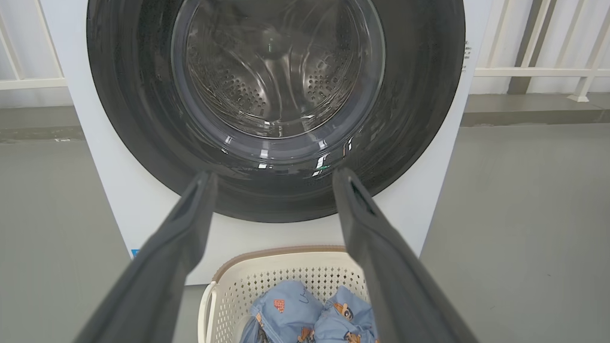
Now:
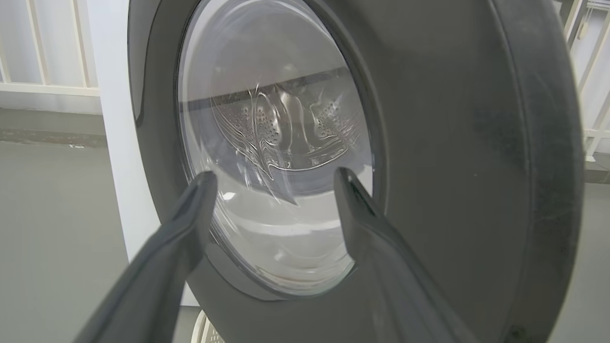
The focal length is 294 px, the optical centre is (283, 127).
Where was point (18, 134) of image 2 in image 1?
[0, 134]
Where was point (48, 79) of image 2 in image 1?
[21, 74]
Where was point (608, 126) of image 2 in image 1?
[601, 64]
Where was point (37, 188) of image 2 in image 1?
[27, 186]
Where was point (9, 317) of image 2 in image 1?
[15, 318]
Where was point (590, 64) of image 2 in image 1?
[582, 0]
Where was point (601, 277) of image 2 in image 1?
[601, 213]
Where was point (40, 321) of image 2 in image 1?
[46, 318]
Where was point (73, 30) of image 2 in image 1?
[39, 18]
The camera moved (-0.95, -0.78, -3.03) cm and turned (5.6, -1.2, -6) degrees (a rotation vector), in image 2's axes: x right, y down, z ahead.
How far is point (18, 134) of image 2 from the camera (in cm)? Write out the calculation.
In image 1: (0, 134)
Lens distortion: too large to triangulate
Depth by eye ≈ 117.7 cm
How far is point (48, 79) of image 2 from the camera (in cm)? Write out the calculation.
In image 1: (21, 74)
Lens distortion: too large to triangulate
Depth by eye ≈ 123.1 cm
